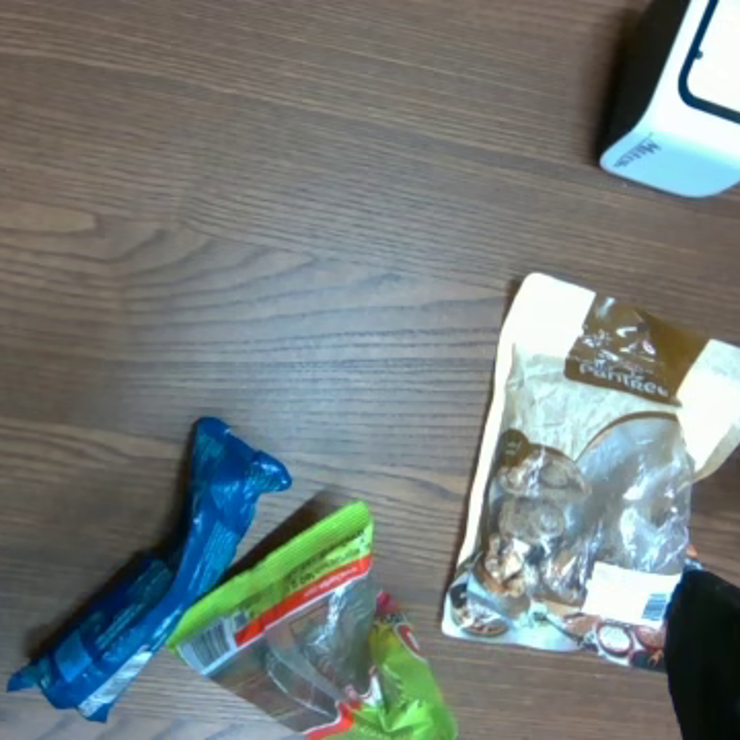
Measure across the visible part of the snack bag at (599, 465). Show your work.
Real size ≈ 23.1 cm
Endpoints: (528, 644), (657, 319)
Size in pixels = sqrt((657 - 528)^2 + (644 - 319)^2) = 350 px
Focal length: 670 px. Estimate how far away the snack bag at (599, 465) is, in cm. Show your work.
Distance from the camera = focal length * real size / size in pixels = 670 * 23.1 / 350 = 44.2 cm
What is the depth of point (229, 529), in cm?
35.5
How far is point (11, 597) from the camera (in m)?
0.372
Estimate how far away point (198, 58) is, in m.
0.399
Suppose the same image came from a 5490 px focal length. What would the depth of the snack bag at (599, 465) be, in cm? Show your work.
Distance from the camera = focal length * real size / size in pixels = 5490 * 23.1 / 350 = 362.3 cm
